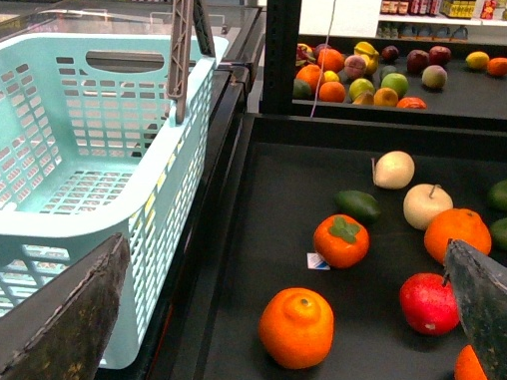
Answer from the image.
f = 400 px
jaw alignment to the orange: right by 44 millimeters and down by 319 millimeters
axial distance tip to the orange: 224 millimeters
